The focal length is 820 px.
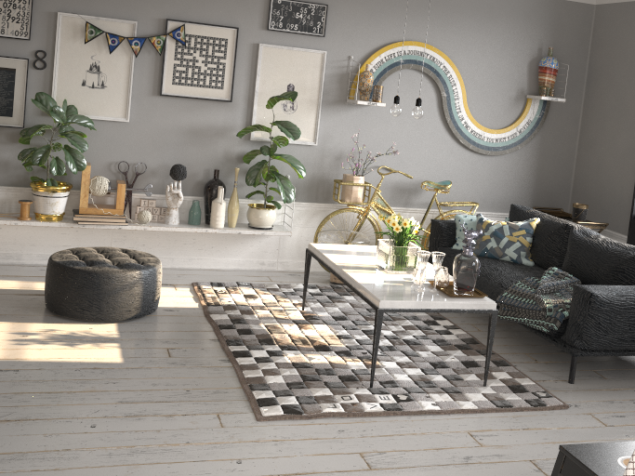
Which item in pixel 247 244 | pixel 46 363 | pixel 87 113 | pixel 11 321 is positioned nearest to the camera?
pixel 46 363

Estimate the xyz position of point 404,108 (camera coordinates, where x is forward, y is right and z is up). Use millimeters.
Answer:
(7146, 769, 1139)

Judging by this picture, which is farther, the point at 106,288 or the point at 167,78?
the point at 167,78

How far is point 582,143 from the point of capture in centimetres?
763

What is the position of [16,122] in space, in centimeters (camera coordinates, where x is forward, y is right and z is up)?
(628, -228, 88)

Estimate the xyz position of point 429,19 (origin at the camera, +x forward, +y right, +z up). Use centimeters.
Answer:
(703, 98, 191)

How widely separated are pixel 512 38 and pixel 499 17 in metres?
0.24

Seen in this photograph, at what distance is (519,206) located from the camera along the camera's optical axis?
6745 millimetres

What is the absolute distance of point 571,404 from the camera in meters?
4.64

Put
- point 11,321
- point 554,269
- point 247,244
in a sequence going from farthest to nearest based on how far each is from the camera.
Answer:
1. point 247,244
2. point 554,269
3. point 11,321

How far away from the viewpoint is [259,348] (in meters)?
5.02

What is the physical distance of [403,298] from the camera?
4545 mm

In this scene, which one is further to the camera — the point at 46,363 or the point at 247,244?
the point at 247,244

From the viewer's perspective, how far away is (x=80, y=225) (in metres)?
6.30

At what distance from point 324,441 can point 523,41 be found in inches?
187

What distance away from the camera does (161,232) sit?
6.78 metres

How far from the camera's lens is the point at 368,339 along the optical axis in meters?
5.39

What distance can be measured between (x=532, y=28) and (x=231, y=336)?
413cm

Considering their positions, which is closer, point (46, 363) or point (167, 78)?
point (46, 363)

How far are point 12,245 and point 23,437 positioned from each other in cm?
312

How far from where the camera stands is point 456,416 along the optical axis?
433cm

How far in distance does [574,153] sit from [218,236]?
136 inches

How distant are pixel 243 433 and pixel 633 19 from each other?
515 cm
